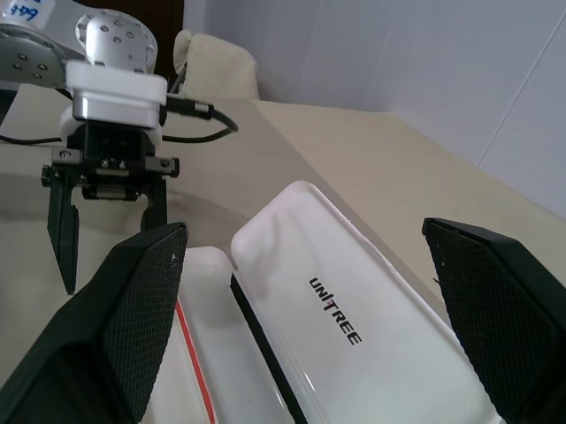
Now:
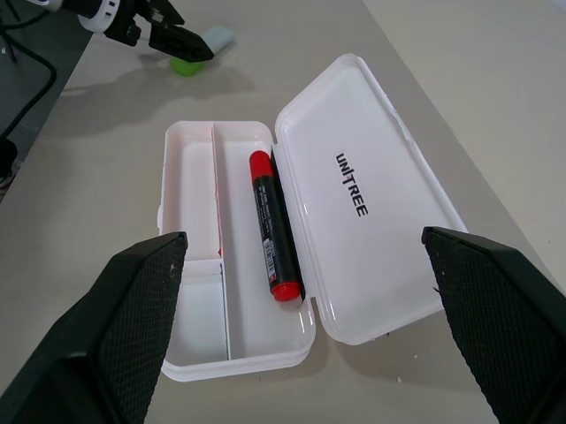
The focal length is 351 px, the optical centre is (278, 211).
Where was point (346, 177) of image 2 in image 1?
[326, 302]
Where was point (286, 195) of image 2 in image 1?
[263, 328]
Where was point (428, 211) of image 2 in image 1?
[427, 335]
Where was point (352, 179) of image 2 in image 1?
[334, 305]
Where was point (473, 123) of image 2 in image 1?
[390, 226]
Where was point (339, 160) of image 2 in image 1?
[313, 285]
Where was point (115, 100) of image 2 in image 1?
[31, 231]
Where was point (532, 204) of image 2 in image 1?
hidden
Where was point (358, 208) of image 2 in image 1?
[349, 336]
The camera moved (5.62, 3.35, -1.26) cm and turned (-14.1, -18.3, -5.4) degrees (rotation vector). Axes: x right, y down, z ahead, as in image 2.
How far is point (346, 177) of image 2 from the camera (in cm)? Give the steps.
Same point in image 1: (326, 302)
Lens distortion: small
Corrected for the turn = (326, 302) rotated by (14.1, 18.3, 5.4) degrees = (440, 227)
Parallax in x = 440 - 346 = 94 px
Pixels from centre = 440 - 278 = 162 px
Depth = (focal length * move right - pixels from centre * move ahead) / parallax = (351 * 5.62 - 162 * (-1.26)) / 94 = (1972.62 - (-204.12)) / 94 = 2176.74 / 94 = 23.2 cm
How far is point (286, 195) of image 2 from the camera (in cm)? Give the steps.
Same point in image 1: (263, 328)
Lens distortion: small
Corrected for the turn = (263, 328) rotated by (14.1, 18.3, 5.4) degrees = (369, 243)
Parallax in x = 369 - 286 = 83 px
Pixels from centre = 369 - 278 = 91 px
Depth = (focal length * move right - pixels from centre * move ahead) / parallax = (351 * 5.62 - 91 * (-1.26)) / 83 = (1972.62 - (-114.66)) / 83 = 2087.28 / 83 = 25.1 cm
